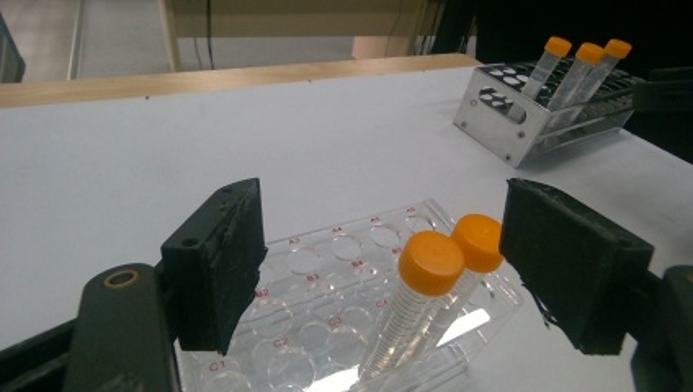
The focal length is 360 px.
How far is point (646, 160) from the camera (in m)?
0.450
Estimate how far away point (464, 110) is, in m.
0.430
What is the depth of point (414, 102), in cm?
47.9
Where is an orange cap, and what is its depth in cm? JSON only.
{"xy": [432, 258], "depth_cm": 11.8}
